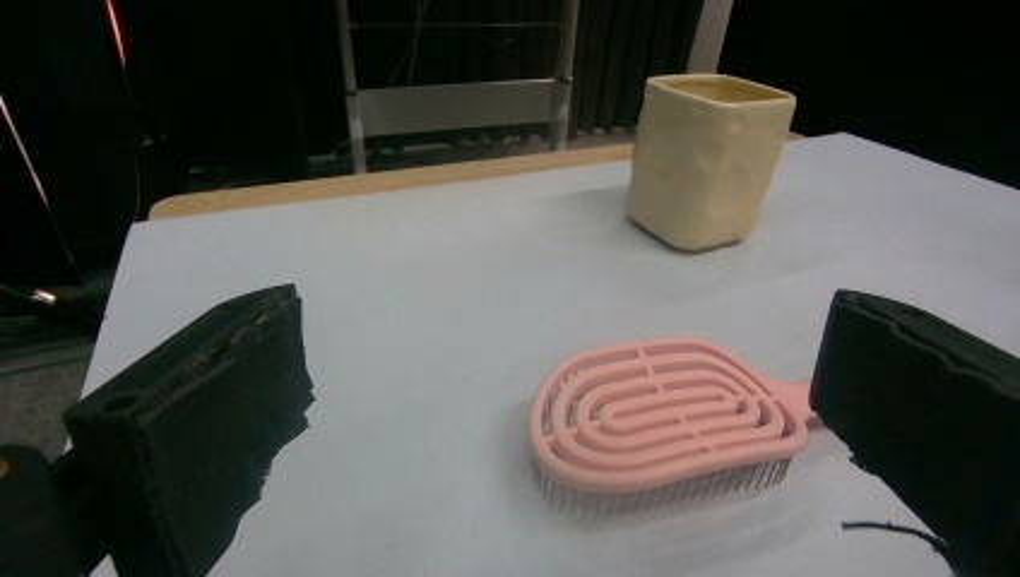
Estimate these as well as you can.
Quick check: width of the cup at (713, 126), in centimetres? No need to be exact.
10 cm
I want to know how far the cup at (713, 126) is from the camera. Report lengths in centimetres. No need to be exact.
34 cm
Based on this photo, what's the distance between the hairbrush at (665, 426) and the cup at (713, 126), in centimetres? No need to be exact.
22 cm
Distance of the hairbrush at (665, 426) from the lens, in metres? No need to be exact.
0.21 m
